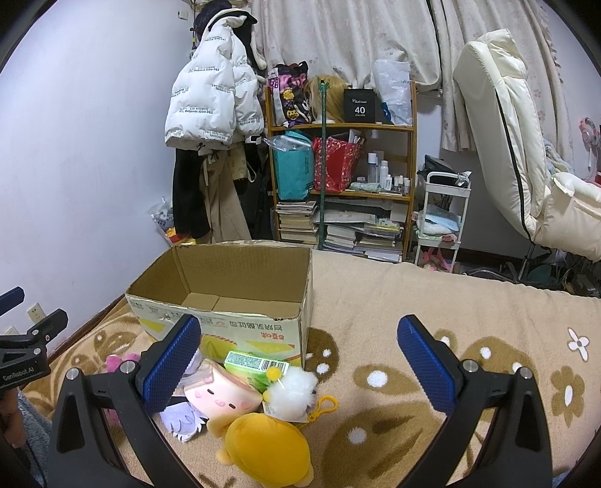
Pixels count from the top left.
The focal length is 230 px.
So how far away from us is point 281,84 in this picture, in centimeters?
The depth is 88.3 centimeters.
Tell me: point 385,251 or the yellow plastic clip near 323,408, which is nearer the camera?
Looks like the yellow plastic clip near 323,408.
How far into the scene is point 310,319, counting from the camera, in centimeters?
37.0 centimeters, roughly.
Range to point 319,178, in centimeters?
Approximately 108.3 centimeters.
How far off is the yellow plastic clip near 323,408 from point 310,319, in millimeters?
approx 160 millimeters
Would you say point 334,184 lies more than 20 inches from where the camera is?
Yes
